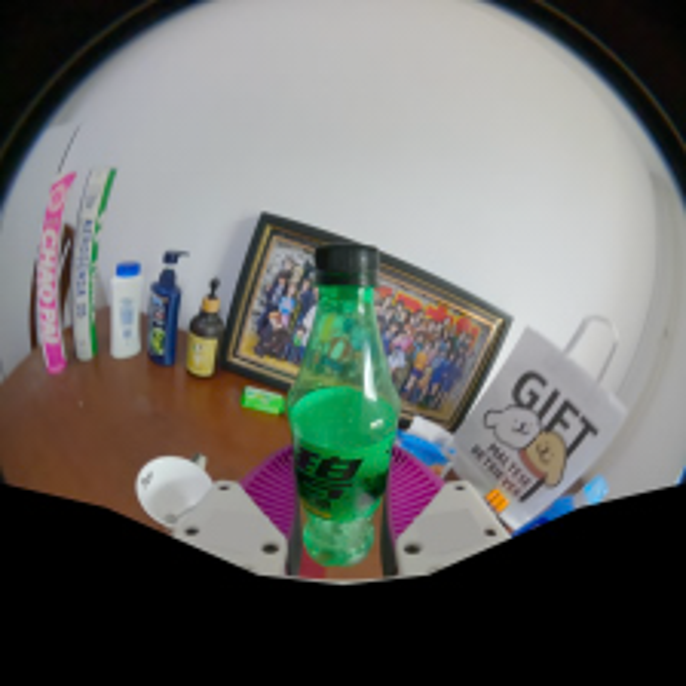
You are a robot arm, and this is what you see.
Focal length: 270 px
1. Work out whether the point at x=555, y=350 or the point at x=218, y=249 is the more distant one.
The point at x=218, y=249.
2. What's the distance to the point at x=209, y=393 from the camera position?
48.4 cm.
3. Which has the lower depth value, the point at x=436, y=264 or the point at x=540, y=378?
The point at x=540, y=378.
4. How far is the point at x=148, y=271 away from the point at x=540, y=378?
95.6 cm.
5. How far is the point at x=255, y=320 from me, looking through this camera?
55.0 cm.
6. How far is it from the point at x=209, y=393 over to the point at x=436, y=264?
57.4 cm.
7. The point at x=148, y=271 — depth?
56.0 cm.
